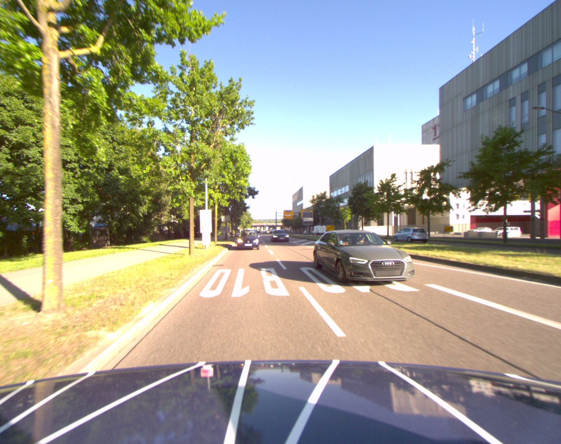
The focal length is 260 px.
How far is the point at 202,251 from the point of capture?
17.1 meters

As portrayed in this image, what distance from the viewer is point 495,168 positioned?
24.9 metres

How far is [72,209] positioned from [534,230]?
42.6 m

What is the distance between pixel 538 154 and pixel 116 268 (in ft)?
109

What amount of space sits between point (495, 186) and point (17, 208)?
117 ft

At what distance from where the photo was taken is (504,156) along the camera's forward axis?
82.4 feet

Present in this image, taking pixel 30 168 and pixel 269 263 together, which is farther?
pixel 30 168

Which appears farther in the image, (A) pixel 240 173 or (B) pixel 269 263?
(A) pixel 240 173

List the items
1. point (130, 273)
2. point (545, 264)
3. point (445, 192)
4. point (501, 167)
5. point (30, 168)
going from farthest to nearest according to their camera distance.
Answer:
point (445, 192) → point (501, 167) → point (30, 168) → point (545, 264) → point (130, 273)

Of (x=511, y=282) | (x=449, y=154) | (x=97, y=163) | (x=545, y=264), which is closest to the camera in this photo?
(x=97, y=163)

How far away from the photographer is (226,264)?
12131 millimetres

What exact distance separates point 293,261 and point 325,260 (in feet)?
13.5

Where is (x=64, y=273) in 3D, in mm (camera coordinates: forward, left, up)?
(8043, 7477, -1778)

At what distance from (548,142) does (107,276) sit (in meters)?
40.0

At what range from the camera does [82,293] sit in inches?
225

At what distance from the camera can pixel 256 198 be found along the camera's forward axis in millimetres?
33676

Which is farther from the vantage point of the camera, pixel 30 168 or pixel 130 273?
pixel 30 168

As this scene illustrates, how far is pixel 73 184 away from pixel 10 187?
305cm

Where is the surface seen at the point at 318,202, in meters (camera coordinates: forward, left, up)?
(82.21, -10.74, 5.90)

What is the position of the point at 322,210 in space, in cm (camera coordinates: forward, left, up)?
(8171, -1211, 351)

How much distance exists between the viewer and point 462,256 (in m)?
12.7

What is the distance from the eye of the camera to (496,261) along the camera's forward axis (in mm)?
11165

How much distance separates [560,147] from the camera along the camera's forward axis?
94.4ft
